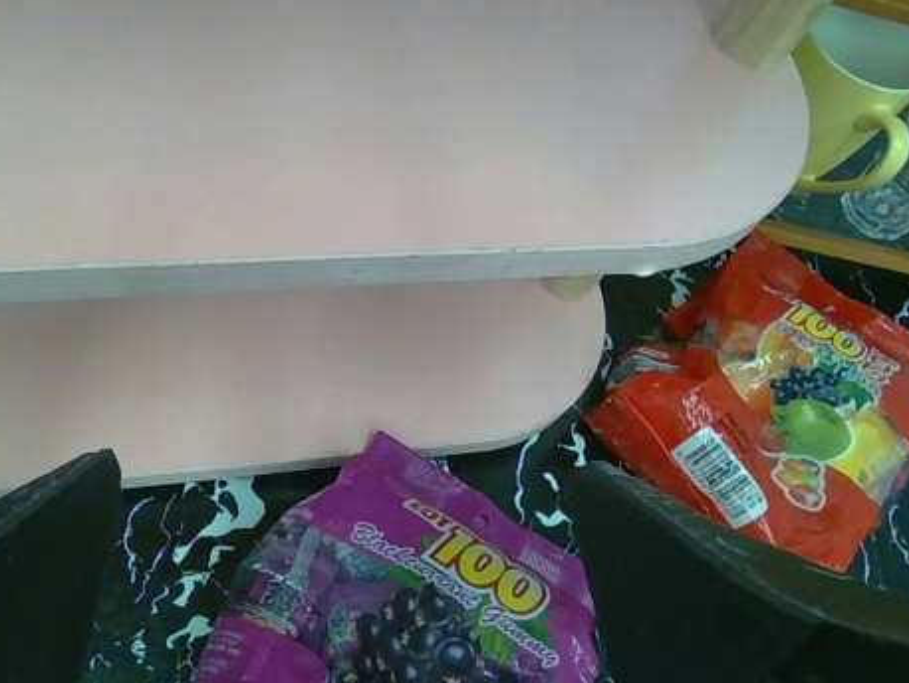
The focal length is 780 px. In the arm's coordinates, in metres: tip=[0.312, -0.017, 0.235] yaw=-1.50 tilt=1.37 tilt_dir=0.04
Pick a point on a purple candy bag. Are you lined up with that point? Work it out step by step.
Purple candy bag: at (399, 668)
Spot straight below the gripper: (271, 634)
Offset right in the image ≈ 0.048 m
Offset up in the image ≈ -0.012 m
Image right, in the arm's axes = (cos(yaw), sin(yaw)) = (cos(-1.50), sin(-1.50)) = (0.071, -0.997)
Image up, in the arm's axes = (-sin(yaw), cos(yaw)) = (0.997, 0.071)
Move = offset right × image right + offset up × image up = 0.048 × (0.071, -0.997) + (-0.012) × (0.997, 0.071) = (-0.009, -0.049) m
Target = tip + move = (0.312, -0.017) + (-0.009, -0.049) = (0.303, -0.066) m
Length of the move = √((-0.009)² + (-0.049)²) = 0.050 m
Lined up (within 0.02 m)? 0.050 ≥ 0.02, so no
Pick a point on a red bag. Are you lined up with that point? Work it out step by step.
Red bag: at (800, 406)
Spot straight below the gripper: (271, 634)
Offset right in the image ≈ 0.266 m
Offset up in the image ≈ 0.124 m
Image right, in the arm's axes = (cos(yaw), sin(yaw)) = (cos(-1.50), sin(-1.50)) = (0.071, -0.997)
Image up, in the arm's axes = (-sin(yaw), cos(yaw)) = (0.997, 0.071)
Move = offset right × image right + offset up × image up = 0.266 × (0.071, -0.997) + 0.124 × (0.997, 0.071) = (0.143, -0.256) m
Target = tip + move = (0.312, -0.017) + (0.143, -0.256) = (0.455, -0.273) m
Length of the move = √(0.143² + (-0.256)²) = 0.293 m
Lined up (within 0.02 m)? 0.293 ≥ 0.02, so no
